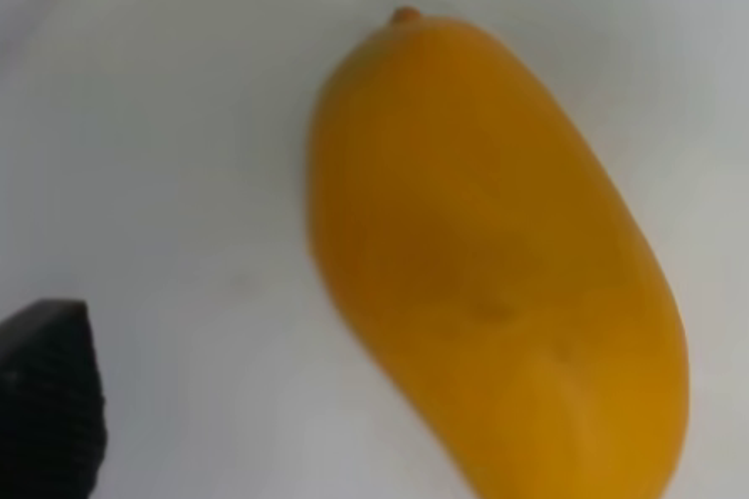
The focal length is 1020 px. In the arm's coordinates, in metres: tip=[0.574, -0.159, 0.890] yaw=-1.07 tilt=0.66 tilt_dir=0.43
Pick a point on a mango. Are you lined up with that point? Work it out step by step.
Mango: at (496, 266)
Going straight down, the gripper lands at: (478, 387)
Gap right in the image ≈ 0.003 m
Gap up in the image ≈ 0.022 m
Image right, in the arm's axes = (cos(yaw), sin(yaw)) = (cos(-1.07), sin(-1.07)) = (0.480, -0.877)
Image up, in the arm's axes = (-sin(yaw), cos(yaw)) = (0.877, 0.480)
Move = gap right × image right + gap up × image up = 0.003 × (0.480, -0.877) + 0.022 × (0.877, 0.480) = (0.021, 0.008) m
Target = tip + move = (0.574, -0.159) + (0.021, 0.008) = (0.595, -0.151) m
Distance to move = √(0.021² + 0.008²) = 0.022 m
Lined up (within 0.02 m)? 0.022 ≥ 0.02, so no
